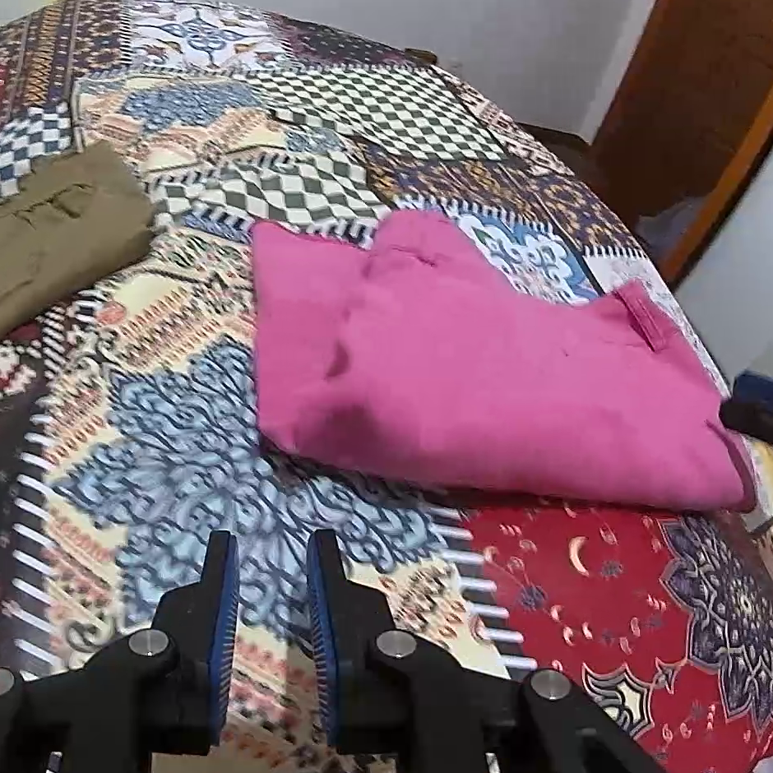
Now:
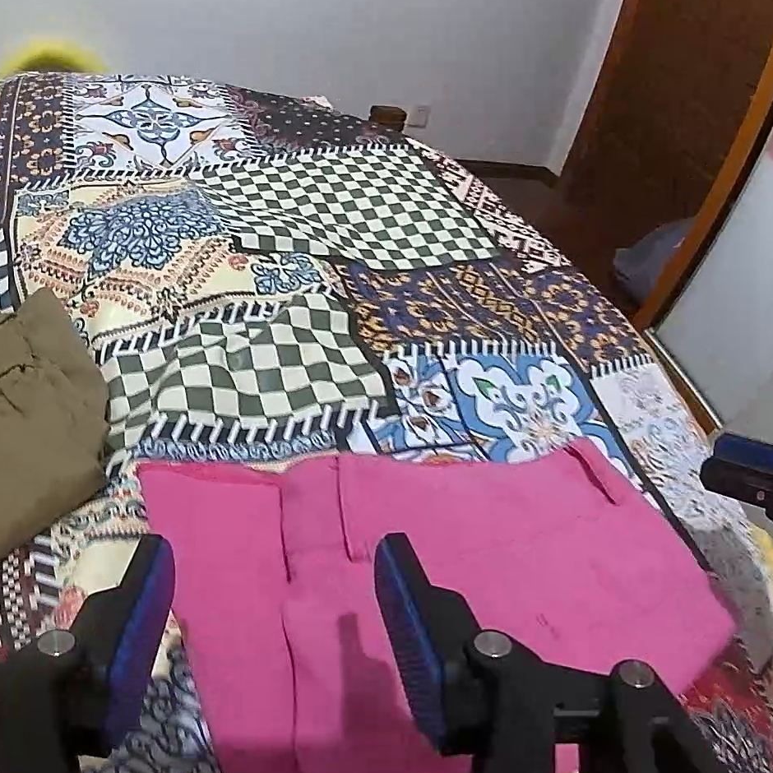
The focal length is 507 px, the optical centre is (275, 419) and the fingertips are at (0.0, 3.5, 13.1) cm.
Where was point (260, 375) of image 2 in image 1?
[287, 196]
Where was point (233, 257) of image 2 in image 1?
[269, 122]
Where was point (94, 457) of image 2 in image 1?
[143, 225]
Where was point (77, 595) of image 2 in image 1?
[117, 308]
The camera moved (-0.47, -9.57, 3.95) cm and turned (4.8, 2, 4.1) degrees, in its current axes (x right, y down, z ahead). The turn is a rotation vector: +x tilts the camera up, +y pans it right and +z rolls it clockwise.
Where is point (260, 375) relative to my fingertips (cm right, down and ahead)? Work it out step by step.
Same point in image 1: (287, 196)
Lens distortion: too large to triangulate
Estimated depth ≈ 28.2 cm
Right of the camera = (x − centre x) × depth ÷ focal length = (260 − 275) × 28.2 ÷ 507 = -0.8 cm
Down from the camera = (y − centre y) × depth ÷ focal length = (375 − 419) × 28.2 ÷ 507 = -2.4 cm
Offset = (right, down, depth) − fingertips = (-0.8, -2.4, 28.2) − (0.0, 3.5, 13.1) = (-0.8, -5.9, 15.1) cm
Between the fingers? no
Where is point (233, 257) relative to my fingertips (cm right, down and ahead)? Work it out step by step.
Same point in image 1: (269, 122)
Lens distortion: too large to triangulate
Estimated depth ≈ 33.7 cm
Right of the camera ≈ -2.9 cm
Down from the camera ≈ -11.2 cm
Offset = (right, down, depth) − fingertips = (-2.9, -11.2, 33.7) − (0.0, 3.5, 13.1) = (-2.9, -14.7, 20.6) cm
Between the fingers? no
